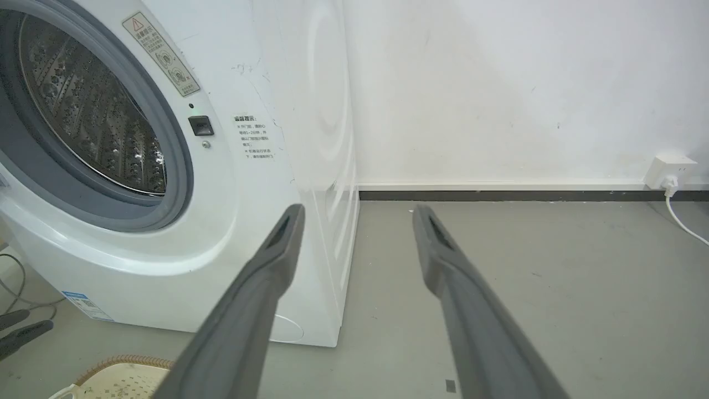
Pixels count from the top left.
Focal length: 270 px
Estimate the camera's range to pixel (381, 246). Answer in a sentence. From the viewpoint of this photo, pixel (381, 246) is 30.7 inches away.
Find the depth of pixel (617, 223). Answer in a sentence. From where the picture was taken, pixel (617, 223) is about 29.6 inches away.
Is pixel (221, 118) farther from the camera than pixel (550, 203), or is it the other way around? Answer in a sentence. Comparing how far pixel (221, 118) and pixel (550, 203) are from the camera, the farther is pixel (550, 203).
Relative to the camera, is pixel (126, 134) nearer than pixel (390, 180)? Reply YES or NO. YES.
